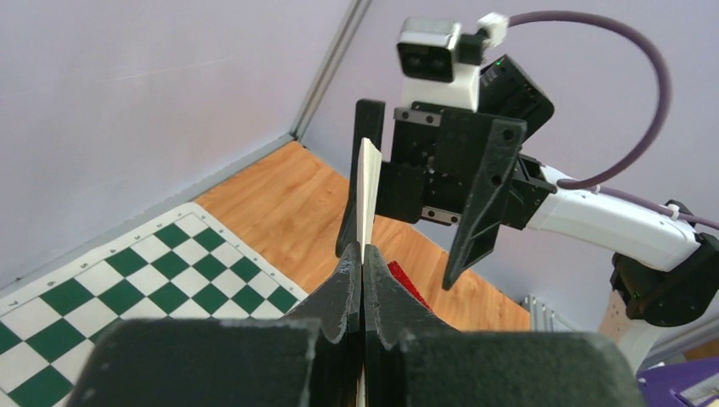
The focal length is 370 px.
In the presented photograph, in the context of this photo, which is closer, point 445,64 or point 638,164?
point 445,64

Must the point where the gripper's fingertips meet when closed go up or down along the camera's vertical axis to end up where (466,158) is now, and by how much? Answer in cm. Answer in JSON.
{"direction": "up", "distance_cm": 5.4}

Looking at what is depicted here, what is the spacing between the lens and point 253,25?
51.1cm

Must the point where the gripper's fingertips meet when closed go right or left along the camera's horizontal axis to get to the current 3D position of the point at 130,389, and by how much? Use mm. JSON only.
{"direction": "left", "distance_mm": 18}

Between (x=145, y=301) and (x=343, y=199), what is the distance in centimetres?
44.9

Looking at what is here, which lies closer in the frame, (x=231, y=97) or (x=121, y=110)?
(x=121, y=110)

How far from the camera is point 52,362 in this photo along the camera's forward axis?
0.375 meters

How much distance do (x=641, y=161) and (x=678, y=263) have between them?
40.1 cm

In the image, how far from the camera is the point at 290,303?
0.567 m

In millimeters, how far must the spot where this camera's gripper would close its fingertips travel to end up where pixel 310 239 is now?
548

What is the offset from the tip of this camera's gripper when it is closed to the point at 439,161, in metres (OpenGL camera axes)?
(0.059, 0.053, -0.139)

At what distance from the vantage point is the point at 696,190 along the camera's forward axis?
70.7 centimetres

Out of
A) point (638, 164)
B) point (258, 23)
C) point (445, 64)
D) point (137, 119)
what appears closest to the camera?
point (445, 64)

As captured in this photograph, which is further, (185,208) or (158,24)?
(185,208)

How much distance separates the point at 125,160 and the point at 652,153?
0.890 meters

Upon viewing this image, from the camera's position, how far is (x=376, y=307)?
8.4 centimetres

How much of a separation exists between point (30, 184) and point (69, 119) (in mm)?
75

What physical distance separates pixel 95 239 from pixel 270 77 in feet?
1.221

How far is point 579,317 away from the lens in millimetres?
926

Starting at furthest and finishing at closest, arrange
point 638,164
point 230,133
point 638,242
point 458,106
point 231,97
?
1. point 638,164
2. point 230,133
3. point 231,97
4. point 638,242
5. point 458,106

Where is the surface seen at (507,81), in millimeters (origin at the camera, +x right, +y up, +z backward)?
(122, 108, -316)

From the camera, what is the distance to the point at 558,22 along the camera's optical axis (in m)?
0.666

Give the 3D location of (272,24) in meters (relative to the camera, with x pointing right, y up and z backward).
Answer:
(-0.140, 0.274, -0.547)

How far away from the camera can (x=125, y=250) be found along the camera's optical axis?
493 millimetres

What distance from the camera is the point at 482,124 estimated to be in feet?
0.881

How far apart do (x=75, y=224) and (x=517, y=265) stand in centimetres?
88.4

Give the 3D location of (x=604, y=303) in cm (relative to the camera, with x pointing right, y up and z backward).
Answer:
(58.3, -23.7, -88.7)
